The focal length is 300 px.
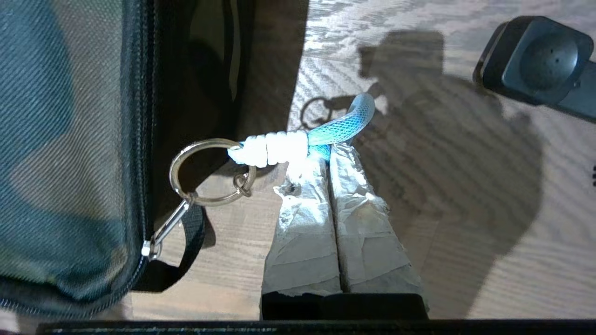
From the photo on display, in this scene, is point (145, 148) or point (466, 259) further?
point (466, 259)

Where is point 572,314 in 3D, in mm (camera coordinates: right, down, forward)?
(284, 152, 310)

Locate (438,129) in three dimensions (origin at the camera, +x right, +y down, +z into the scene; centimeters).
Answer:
(12.0, -3.3, 25.8)

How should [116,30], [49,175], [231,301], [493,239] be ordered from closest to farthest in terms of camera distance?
[116,30]
[49,175]
[493,239]
[231,301]

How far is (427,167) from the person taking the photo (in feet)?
0.885

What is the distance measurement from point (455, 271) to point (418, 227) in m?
0.065

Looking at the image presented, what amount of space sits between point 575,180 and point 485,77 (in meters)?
0.140

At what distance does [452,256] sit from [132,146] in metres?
0.300

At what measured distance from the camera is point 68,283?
0.441ft

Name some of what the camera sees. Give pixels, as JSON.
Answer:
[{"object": "zipper cord", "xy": [298, 142]}]

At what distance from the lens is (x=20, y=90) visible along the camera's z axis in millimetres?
104

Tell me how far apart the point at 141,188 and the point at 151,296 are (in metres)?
0.307

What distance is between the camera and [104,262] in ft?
0.430

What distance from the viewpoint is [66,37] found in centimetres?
9.6

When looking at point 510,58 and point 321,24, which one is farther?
point 321,24

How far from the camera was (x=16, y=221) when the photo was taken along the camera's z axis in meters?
0.127

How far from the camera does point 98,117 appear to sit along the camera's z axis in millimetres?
107

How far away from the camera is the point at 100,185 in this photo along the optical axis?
0.116 m
